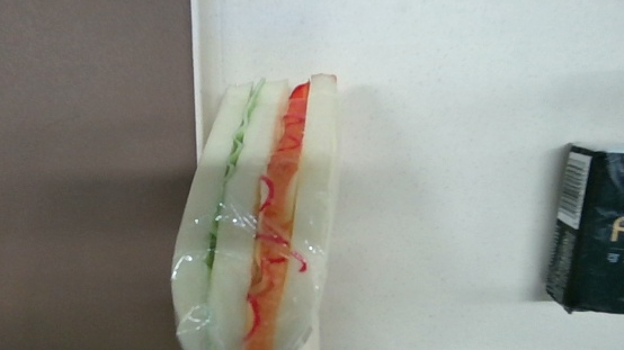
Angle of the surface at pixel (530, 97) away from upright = 89 degrees
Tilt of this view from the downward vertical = 10 degrees
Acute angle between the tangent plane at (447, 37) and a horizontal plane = 0 degrees
